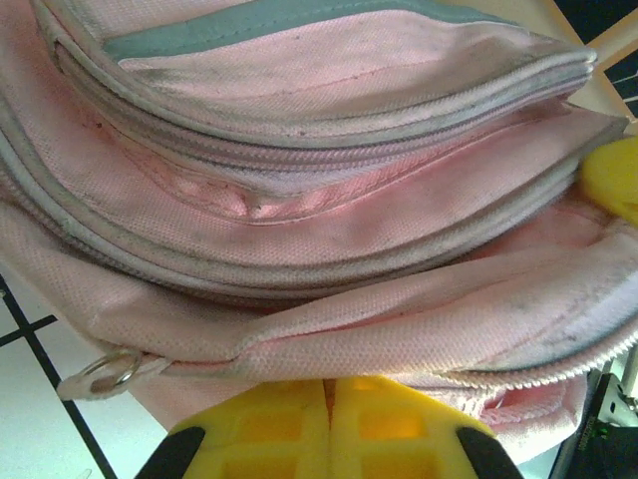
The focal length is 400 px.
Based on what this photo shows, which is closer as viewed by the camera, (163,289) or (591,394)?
(163,289)

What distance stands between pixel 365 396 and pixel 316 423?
1.2cm

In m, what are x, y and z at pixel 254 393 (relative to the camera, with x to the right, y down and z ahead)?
(-0.012, 0.029, 0.076)

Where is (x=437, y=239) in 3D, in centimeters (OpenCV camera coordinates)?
(3.1, 0.0, 10.0)

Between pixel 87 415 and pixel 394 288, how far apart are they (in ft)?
0.558

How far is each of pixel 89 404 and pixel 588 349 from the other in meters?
0.200

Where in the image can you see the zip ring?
[105,374]

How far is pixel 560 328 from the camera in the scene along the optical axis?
0.268 ft

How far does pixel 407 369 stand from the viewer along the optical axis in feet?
0.255

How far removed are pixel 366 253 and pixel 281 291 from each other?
23mm

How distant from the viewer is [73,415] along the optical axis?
0.586 feet

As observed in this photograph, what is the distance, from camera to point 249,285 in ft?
0.315

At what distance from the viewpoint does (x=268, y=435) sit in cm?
6.4

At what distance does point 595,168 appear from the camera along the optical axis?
0.113 m

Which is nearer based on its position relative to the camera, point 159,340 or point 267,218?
point 159,340

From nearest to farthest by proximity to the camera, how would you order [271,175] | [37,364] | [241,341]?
[241,341], [271,175], [37,364]

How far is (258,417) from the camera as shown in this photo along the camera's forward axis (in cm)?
6.9

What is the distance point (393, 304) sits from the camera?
3.38 inches
